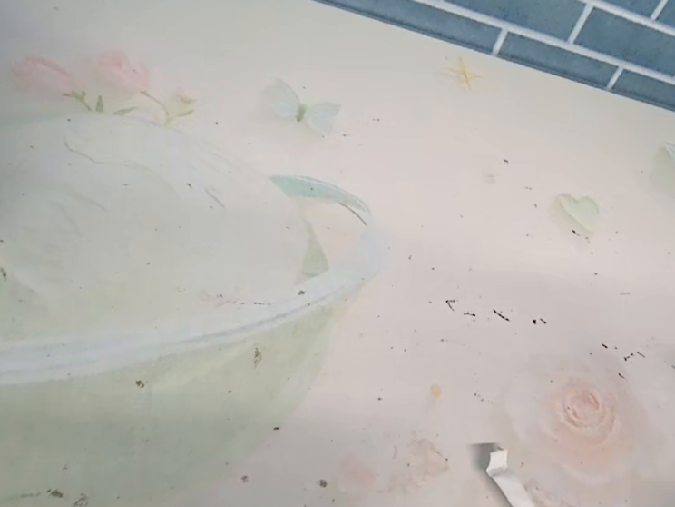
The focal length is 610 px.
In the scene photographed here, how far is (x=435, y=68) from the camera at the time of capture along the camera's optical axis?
0.466 meters

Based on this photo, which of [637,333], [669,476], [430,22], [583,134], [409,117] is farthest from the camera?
[430,22]

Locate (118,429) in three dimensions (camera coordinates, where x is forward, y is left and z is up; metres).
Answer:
(0.258, 0.080, -0.065)

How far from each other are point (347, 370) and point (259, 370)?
0.129 feet

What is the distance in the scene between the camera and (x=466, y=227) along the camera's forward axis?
37.2 centimetres

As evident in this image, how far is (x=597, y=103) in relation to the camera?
50.7 cm

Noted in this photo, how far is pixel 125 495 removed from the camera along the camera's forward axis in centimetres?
24.3

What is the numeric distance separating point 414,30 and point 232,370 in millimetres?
344

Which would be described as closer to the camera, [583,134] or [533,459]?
[533,459]

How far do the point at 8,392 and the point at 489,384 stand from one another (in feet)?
0.661

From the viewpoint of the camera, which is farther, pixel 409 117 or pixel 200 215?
pixel 409 117

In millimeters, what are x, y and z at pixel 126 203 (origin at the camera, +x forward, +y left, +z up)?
(325, 93, 20)

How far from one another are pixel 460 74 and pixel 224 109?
18.5 centimetres

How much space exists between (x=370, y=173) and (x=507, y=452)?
7.00 inches

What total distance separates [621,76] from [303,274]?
0.407 m

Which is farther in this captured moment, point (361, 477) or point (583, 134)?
point (583, 134)

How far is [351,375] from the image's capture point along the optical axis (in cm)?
29.2

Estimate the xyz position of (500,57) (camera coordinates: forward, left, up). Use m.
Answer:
(0.540, -0.146, 0.160)

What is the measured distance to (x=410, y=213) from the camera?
0.368 metres

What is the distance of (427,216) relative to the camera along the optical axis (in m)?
0.370

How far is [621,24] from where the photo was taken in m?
0.519

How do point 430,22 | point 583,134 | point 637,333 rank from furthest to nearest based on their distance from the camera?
point 430,22 > point 583,134 > point 637,333

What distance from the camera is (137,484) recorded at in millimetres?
246
